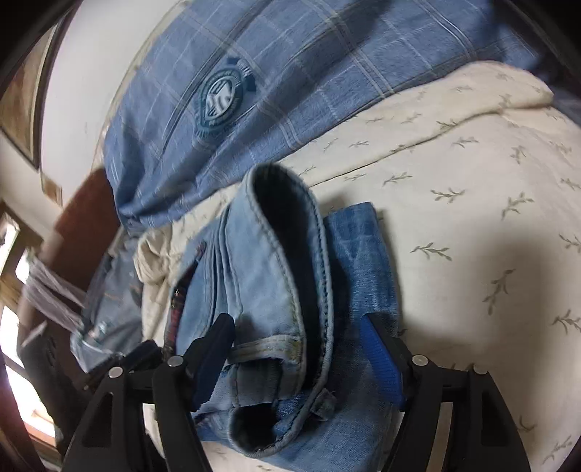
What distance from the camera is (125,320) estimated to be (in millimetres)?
407

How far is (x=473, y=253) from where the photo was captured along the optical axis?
4.01 inches

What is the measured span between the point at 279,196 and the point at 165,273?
1.357ft

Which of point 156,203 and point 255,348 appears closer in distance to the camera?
point 255,348

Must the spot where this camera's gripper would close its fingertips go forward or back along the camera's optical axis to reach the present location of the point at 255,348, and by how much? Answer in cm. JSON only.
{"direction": "back", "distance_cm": 2.8}

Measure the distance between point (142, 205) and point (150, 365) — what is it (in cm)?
46.3

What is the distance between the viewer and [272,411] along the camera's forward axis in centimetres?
10.0

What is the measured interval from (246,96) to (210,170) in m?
0.160

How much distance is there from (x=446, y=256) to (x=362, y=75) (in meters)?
0.270

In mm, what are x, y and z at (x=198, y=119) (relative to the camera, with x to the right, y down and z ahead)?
(-186, -266, 344)

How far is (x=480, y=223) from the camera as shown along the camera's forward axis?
0.338 ft

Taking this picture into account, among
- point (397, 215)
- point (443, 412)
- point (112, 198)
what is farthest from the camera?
point (112, 198)

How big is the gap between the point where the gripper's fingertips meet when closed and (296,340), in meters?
0.030

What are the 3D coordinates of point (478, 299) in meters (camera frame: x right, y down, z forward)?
(0.101, 0.024, 0.090)

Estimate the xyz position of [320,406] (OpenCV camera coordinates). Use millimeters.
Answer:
(13, 73, 91)

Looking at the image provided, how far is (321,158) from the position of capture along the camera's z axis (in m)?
0.261

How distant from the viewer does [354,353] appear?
4.26 inches

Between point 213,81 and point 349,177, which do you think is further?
point 213,81

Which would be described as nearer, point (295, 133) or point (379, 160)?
point (379, 160)

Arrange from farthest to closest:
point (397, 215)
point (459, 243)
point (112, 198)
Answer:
point (112, 198)
point (397, 215)
point (459, 243)

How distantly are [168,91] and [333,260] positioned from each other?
486mm

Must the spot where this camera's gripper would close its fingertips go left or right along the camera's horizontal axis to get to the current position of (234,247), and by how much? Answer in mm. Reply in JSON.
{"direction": "left", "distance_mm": 40}

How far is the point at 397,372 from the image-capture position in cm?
6.6

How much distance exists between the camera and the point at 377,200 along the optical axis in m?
0.175

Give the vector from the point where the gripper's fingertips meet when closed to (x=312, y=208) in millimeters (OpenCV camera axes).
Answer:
(10, -68, 14)

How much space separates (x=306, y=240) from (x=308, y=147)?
0.219 m

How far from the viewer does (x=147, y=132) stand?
0.396 metres
